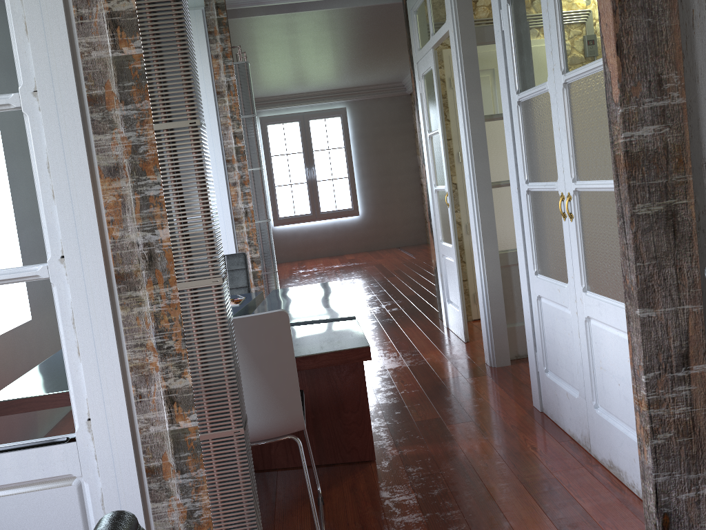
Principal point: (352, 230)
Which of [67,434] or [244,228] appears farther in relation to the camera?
[244,228]

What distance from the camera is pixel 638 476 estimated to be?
2.25m

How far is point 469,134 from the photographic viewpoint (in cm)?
383

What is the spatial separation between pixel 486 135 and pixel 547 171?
1.25 metres

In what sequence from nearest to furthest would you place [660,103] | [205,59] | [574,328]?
[660,103] → [574,328] → [205,59]

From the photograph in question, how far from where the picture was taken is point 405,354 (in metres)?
4.48

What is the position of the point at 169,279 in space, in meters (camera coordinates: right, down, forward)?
(-0.47, 0.12, 1.56)

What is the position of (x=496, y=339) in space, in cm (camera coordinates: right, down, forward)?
(92, 70, 392)

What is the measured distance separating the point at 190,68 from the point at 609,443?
2120mm

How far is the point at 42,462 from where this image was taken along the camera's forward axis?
1.58m

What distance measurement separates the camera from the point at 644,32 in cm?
154

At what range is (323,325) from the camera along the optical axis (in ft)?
9.22

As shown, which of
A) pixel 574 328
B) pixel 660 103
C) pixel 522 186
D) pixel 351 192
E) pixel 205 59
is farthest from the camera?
pixel 351 192

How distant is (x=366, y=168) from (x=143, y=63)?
32.3 ft

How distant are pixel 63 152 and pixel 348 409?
179 cm

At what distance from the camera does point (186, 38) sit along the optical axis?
1.50m

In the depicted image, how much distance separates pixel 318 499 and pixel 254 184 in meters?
2.63

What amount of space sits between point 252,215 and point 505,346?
208 centimetres

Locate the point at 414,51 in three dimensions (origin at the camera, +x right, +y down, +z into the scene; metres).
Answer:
(0.49, -1.45, 4.94)

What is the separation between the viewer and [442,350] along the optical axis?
4.45m

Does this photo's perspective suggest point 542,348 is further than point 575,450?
Yes

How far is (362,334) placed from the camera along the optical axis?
2.55m

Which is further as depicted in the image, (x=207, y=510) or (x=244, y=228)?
(x=244, y=228)
